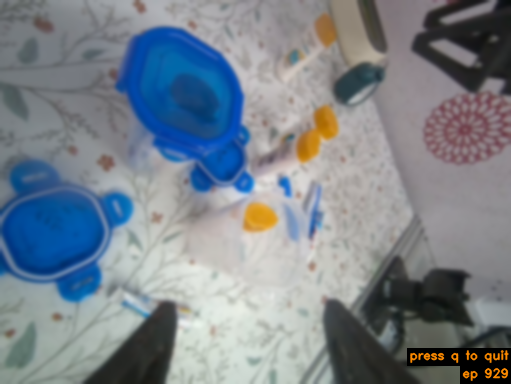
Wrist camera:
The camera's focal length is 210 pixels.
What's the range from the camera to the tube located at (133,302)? 8.5 inches.
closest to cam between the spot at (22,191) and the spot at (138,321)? The spot at (22,191).
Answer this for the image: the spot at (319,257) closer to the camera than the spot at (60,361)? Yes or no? No.
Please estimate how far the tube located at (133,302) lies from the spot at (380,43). 29.5 inches.
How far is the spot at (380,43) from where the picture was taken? 22.5 inches.
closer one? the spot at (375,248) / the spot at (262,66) The spot at (262,66).
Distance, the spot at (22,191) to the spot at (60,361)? 5.8 inches.
